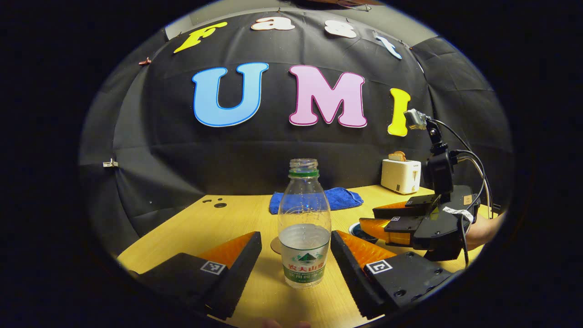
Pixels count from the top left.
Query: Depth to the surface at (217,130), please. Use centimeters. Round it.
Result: 48 centimeters or so.
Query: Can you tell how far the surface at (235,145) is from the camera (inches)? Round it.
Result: The camera is 20 inches from the surface at (235,145).
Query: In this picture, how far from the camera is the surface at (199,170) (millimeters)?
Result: It's 513 millimeters away.
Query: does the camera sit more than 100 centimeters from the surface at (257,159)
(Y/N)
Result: N
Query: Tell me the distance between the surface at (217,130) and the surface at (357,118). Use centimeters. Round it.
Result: Roughly 55 centimeters.
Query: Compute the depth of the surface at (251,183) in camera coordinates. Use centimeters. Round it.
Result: About 56 centimeters.
